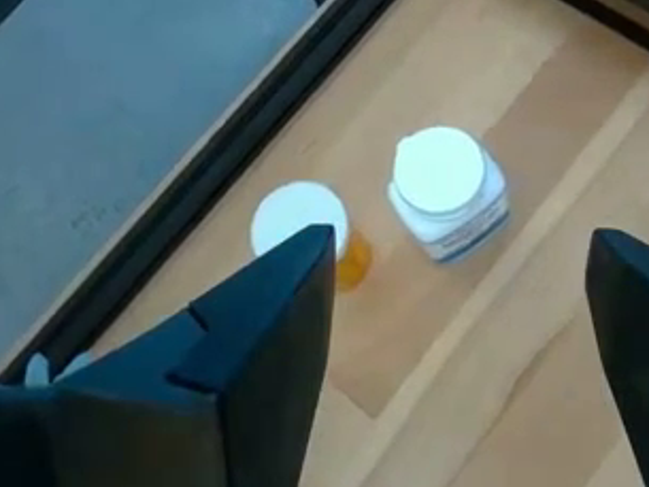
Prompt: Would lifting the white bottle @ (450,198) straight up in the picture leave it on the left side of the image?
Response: no

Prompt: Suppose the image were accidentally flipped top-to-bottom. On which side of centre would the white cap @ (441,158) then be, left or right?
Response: right

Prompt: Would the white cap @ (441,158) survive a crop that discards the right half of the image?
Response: no

